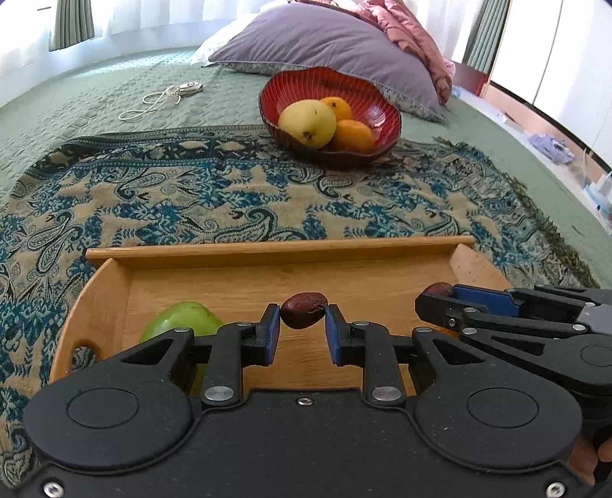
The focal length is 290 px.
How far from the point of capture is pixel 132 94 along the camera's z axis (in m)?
0.539

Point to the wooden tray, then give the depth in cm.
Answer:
(275, 247), 22.4 cm

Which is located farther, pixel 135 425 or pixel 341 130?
pixel 341 130

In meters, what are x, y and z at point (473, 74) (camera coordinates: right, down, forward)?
(1.014, -1.000, 1.273)

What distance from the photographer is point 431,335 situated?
90 mm

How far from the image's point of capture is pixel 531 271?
273mm

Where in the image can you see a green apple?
(182, 320)

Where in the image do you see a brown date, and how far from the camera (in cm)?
[303, 314], 15.1 cm

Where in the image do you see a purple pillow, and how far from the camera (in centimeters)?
(325, 41), 63.7 centimeters

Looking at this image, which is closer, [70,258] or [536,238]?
[70,258]

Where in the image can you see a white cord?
(160, 99)

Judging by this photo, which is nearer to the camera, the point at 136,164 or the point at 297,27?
the point at 136,164

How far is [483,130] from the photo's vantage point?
28.38 inches

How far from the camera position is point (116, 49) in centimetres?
98.7

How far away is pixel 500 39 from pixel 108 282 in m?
1.887

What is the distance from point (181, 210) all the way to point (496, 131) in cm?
97.1

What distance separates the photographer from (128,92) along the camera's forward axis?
551 mm

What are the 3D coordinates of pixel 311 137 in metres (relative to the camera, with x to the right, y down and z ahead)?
(0.009, -0.130, 0.340)

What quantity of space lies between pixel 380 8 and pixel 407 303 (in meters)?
1.016

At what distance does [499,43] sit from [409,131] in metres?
1.316

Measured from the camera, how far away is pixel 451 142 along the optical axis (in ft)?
1.807

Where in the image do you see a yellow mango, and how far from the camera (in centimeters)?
(308,123), 33.8 centimeters

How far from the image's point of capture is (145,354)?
7.6cm
